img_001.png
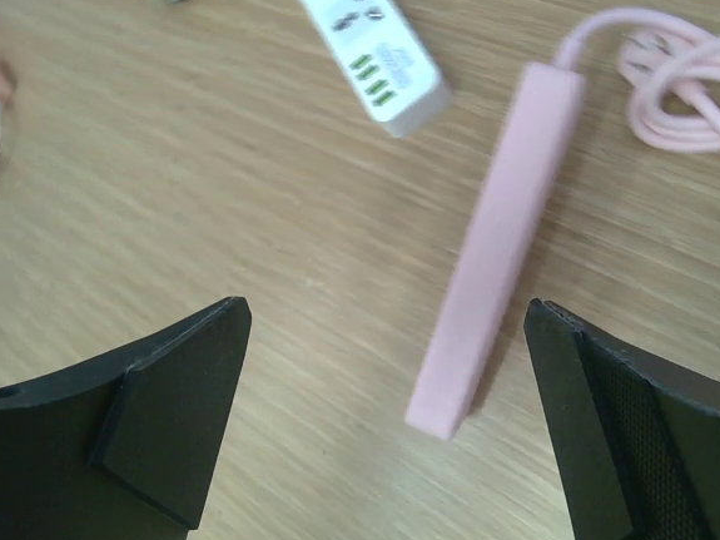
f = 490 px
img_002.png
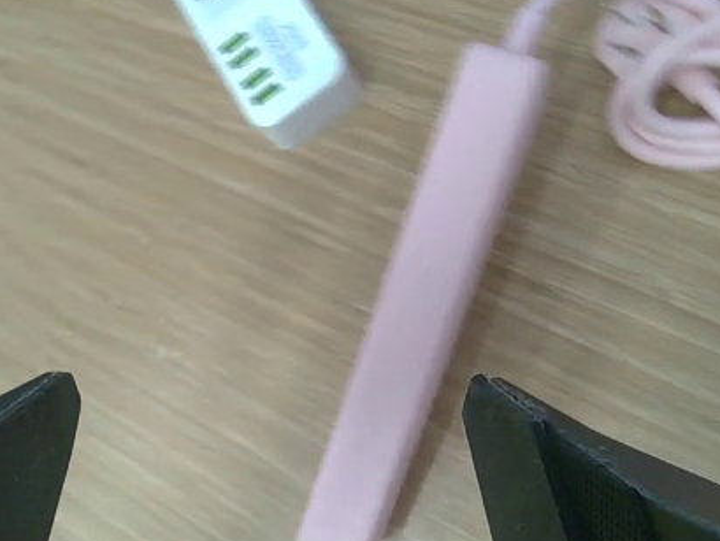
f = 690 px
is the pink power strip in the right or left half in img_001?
Right
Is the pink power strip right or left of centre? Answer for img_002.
Right
